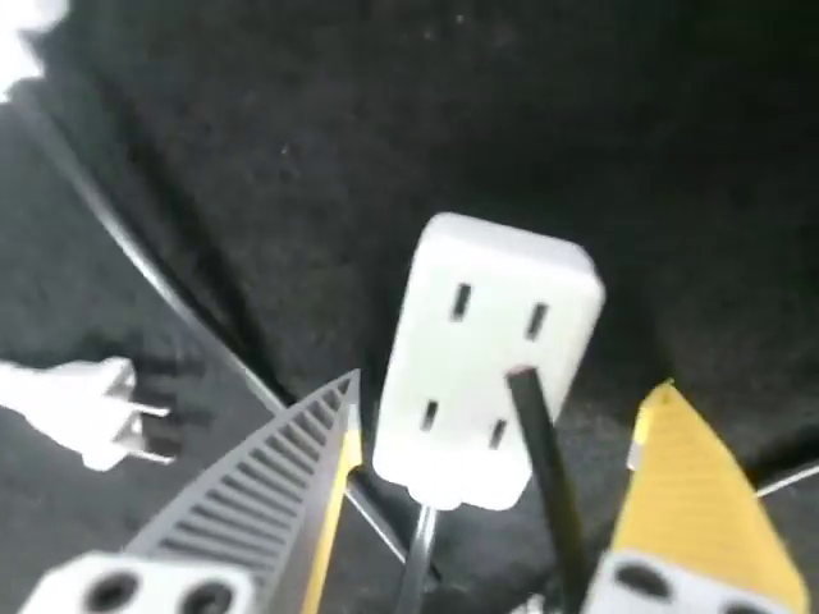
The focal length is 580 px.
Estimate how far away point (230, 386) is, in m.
0.13
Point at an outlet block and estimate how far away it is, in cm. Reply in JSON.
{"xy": [493, 347], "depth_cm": 9.2}
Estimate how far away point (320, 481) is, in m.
0.10
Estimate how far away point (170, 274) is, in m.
0.12
